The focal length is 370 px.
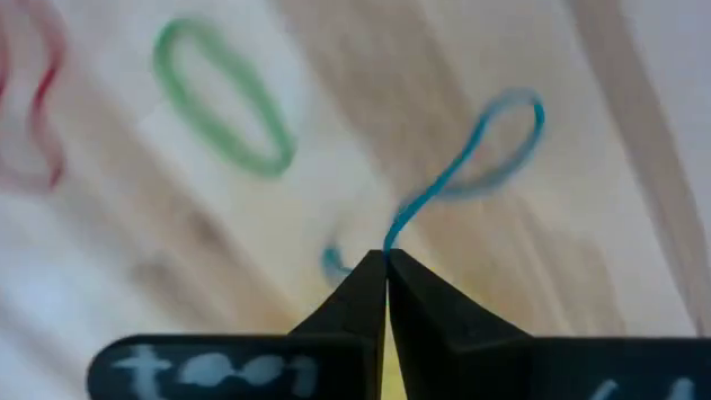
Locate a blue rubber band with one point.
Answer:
[478, 166]

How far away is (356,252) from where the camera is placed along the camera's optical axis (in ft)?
0.611

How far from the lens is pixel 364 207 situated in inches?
6.86

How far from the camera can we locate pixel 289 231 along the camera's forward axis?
18.7 cm

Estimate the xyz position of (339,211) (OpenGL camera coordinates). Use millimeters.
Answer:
(-8, -5, -177)

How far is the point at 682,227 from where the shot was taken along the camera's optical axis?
15.6 centimetres

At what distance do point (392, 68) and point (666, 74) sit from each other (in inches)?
3.94

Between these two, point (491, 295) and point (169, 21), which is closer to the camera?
point (169, 21)

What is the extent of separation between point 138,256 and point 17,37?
117 mm

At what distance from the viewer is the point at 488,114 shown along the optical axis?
0.484 ft

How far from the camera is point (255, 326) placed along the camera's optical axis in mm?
221

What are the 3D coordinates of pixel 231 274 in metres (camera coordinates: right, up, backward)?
(-0.070, -0.042, -0.205)

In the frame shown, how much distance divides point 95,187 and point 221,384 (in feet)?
0.661

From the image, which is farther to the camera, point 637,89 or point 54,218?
point 54,218

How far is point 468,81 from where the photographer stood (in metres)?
0.143

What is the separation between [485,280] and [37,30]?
23.4 centimetres

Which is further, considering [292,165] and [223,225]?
[223,225]

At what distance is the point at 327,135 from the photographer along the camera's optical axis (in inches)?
6.33
